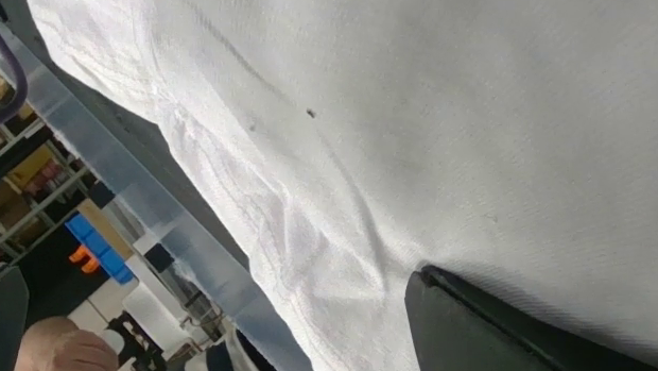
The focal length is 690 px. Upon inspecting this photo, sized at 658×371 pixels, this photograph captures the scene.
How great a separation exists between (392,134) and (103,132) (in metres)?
0.346

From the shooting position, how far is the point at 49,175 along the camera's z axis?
4.456m

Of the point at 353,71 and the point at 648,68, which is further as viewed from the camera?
the point at 353,71

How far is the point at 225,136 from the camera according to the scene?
0.546ft

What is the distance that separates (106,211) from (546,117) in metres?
4.189

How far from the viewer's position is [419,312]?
14.7cm

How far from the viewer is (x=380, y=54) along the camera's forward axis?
10.3 centimetres

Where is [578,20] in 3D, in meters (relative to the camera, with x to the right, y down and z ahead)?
(0.025, -0.017, 0.075)

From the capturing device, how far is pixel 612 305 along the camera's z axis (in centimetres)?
10.1

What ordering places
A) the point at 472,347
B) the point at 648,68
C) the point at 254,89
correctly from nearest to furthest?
the point at 648,68
the point at 472,347
the point at 254,89

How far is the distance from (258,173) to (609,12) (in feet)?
0.359

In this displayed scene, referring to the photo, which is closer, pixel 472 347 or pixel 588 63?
pixel 588 63

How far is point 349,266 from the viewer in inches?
6.45

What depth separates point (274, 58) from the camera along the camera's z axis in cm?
12.5

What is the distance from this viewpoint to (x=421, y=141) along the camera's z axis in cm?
11.1

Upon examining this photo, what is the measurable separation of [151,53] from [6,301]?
6.8cm

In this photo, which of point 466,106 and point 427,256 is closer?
point 466,106

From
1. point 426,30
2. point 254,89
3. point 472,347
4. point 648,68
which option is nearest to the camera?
point 648,68

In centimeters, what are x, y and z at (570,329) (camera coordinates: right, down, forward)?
(3.5, 2.1, 10.7)

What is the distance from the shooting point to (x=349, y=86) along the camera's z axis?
0.114 m

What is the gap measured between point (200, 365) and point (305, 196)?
3.164 feet

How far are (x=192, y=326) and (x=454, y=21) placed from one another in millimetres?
984

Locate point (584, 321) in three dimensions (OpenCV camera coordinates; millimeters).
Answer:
(37, 20, 108)
